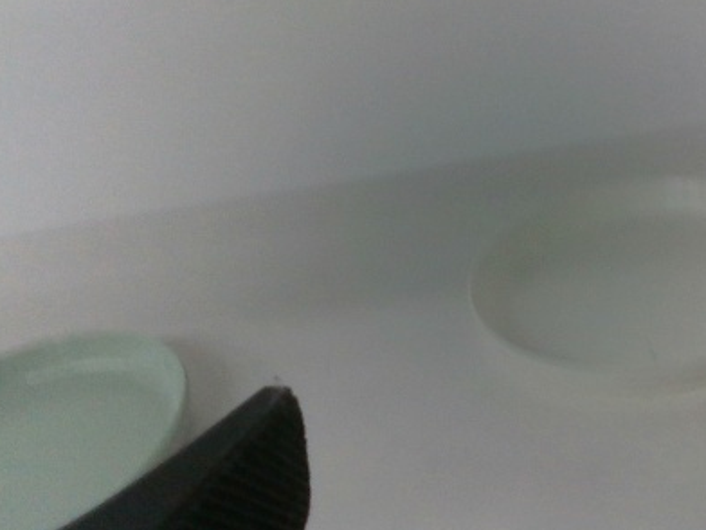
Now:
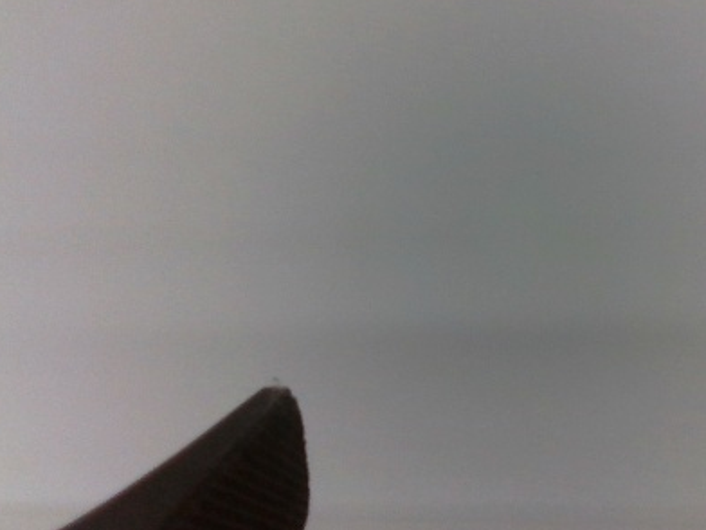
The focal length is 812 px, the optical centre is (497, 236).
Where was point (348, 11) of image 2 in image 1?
out of view
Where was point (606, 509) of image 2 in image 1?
[520, 128]
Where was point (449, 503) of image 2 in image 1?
[364, 152]
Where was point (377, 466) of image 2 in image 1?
[282, 123]
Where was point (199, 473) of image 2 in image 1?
on the gripper
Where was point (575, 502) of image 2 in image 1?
[488, 126]
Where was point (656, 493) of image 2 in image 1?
[567, 100]
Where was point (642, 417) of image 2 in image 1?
[540, 16]
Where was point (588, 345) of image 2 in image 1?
out of view
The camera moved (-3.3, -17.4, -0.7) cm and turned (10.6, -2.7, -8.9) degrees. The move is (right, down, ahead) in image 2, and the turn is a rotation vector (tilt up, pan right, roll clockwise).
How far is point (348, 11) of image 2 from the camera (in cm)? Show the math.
In image 1: out of view, so can't triangulate
Depth ~ 54.8 cm
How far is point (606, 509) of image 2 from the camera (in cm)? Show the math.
In image 1: (520, 128)
Lens distortion: small
Without the rotation = (520, 128) rotated by (-10.6, 2.7, 8.9) degrees = (563, 286)
Parallax in y = 286 - 509 = -223 px
Pixels from centre = 286 - 236 = 50 px
Depth = (focal length * move down - pixels from centre * move ahead) / parallax = (812 * (-17.4) - 50 * (-0.7)) / (-223) = (-14128.8 - (-35)) / (-223) = -14093.8 / (-223) = 63.2 cm
